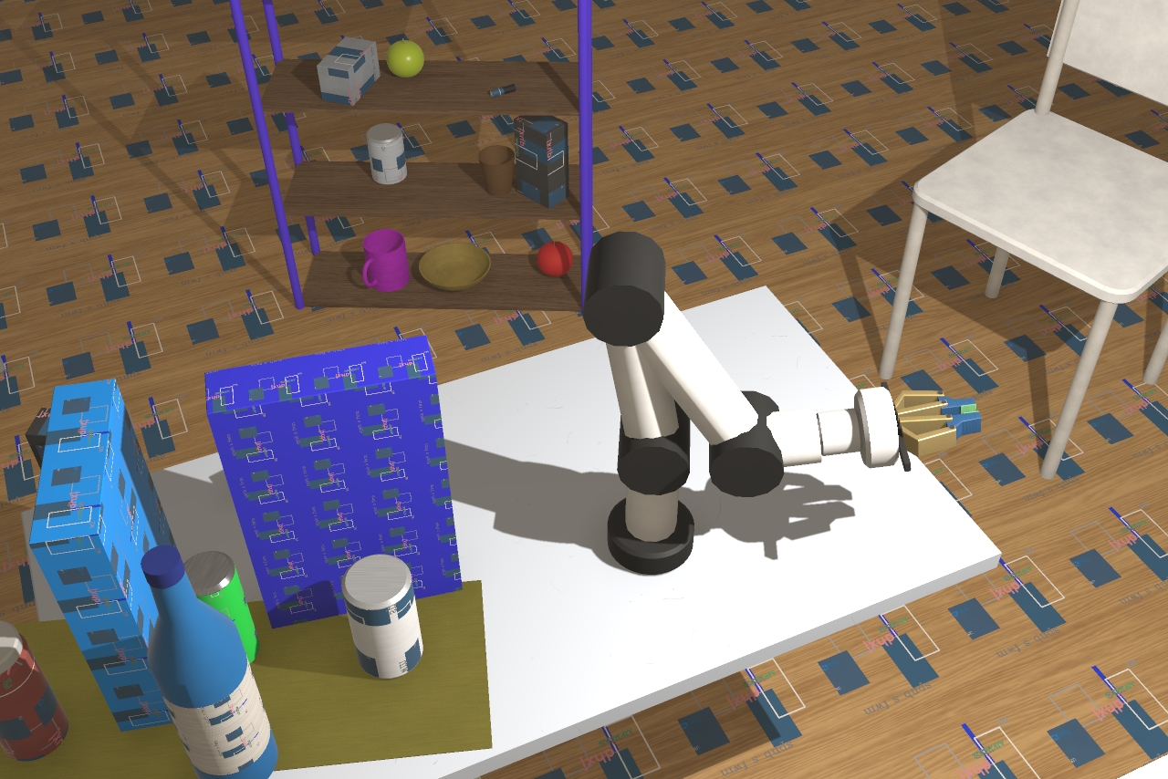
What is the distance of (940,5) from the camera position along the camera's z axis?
12.323ft

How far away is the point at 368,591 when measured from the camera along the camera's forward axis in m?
1.18

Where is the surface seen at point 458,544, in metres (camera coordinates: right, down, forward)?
(-0.138, 0.170, 1.379)

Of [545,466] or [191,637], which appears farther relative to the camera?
[545,466]

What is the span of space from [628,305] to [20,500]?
1702mm

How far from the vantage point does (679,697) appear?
2.04 m

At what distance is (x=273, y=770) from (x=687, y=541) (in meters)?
0.47

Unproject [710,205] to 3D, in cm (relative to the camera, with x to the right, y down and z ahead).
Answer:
(30.4, -44.3, 303.0)

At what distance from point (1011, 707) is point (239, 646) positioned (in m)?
1.40

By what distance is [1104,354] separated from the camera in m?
2.63

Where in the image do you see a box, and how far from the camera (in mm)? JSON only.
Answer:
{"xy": [102, 543], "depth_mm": 1034}

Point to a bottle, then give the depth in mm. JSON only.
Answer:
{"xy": [205, 678], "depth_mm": 1038}

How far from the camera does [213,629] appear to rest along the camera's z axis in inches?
40.83

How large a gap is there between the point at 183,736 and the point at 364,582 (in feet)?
0.68

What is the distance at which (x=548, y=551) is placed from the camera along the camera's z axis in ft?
4.50

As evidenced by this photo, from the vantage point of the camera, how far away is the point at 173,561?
98.2 cm

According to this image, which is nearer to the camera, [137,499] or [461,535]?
[137,499]

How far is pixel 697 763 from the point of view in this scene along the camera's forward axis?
1958mm

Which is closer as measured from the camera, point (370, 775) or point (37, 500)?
point (37, 500)
